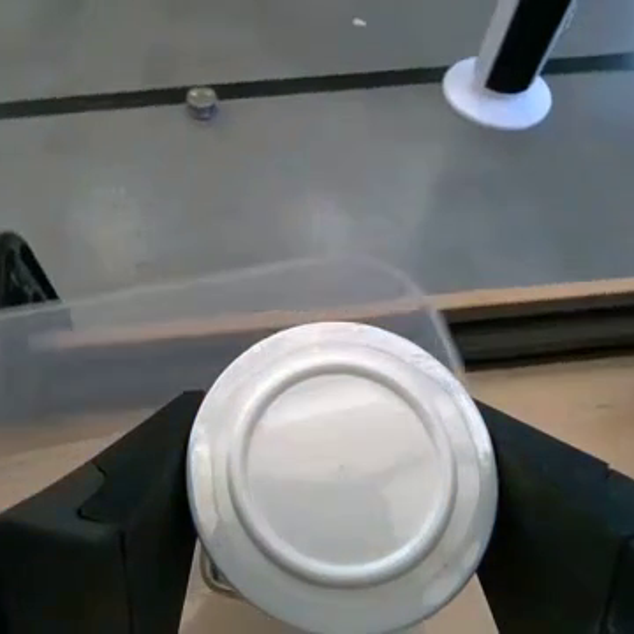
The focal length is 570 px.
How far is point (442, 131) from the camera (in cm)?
152.7
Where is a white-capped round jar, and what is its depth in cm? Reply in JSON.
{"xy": [342, 467], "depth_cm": 7.9}
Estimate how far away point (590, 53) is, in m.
1.713
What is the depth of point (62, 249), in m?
1.308
